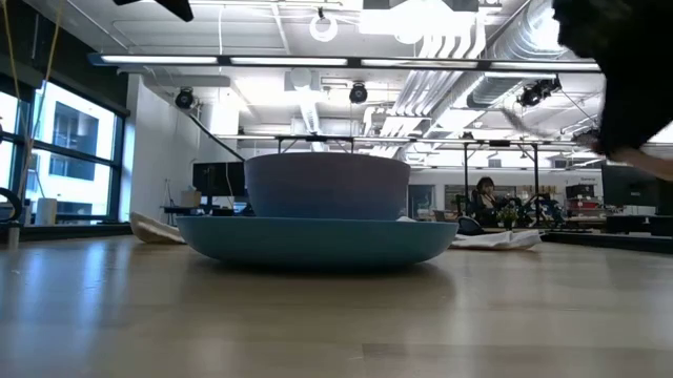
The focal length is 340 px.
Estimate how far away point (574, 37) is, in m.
0.294
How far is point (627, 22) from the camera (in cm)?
22.1
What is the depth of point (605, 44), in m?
0.295
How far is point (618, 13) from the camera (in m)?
0.214
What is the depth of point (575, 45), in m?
0.305
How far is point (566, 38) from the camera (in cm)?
29.8
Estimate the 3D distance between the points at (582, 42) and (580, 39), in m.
0.005
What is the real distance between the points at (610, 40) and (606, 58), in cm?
6.1
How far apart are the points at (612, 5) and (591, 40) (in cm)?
9.7
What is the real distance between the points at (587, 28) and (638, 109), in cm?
8.9
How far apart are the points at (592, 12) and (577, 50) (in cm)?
4.6
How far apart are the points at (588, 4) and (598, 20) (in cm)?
8.3
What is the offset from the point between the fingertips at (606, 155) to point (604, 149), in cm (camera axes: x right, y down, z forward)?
-0.4, -0.4, -0.3
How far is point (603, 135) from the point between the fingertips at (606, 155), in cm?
1.6
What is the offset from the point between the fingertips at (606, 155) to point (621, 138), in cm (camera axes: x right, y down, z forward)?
0.0, -1.1, -1.5
